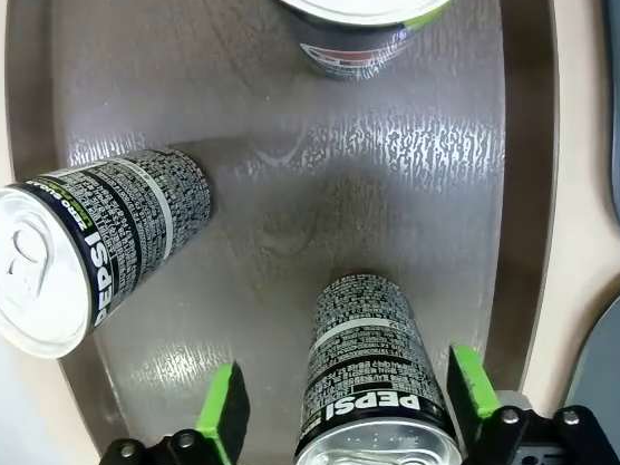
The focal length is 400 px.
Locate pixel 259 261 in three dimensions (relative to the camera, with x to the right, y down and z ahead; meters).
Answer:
(-0.027, 0.015, 0.214)

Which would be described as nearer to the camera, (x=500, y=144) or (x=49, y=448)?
(x=500, y=144)

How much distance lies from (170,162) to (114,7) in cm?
10.3

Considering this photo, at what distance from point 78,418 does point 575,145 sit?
1.310 feet

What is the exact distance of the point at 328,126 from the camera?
0.19 metres

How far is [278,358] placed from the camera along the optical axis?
230 mm

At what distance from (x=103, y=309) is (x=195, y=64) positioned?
5.31 inches

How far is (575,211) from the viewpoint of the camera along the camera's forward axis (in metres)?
0.19

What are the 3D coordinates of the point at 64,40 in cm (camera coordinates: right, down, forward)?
(-14.3, -11.1, 18.5)

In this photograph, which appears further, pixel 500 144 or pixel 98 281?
pixel 500 144

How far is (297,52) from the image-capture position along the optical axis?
0.594 feet

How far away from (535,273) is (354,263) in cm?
9.6

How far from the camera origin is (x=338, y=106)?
0.19 metres

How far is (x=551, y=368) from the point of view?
222 millimetres

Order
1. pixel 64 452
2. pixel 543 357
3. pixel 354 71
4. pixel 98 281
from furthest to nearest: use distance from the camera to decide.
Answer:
pixel 64 452 > pixel 543 357 > pixel 354 71 > pixel 98 281

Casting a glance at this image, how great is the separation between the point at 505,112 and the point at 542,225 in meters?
0.06

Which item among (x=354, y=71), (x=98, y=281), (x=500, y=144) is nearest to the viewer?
(x=98, y=281)

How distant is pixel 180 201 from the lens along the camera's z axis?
0.522 feet

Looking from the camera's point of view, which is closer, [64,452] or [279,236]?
[279,236]

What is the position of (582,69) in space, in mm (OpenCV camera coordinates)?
(146, -90, 171)

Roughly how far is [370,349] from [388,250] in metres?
0.08

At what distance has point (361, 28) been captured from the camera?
7.3 cm

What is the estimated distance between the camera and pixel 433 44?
0.17m
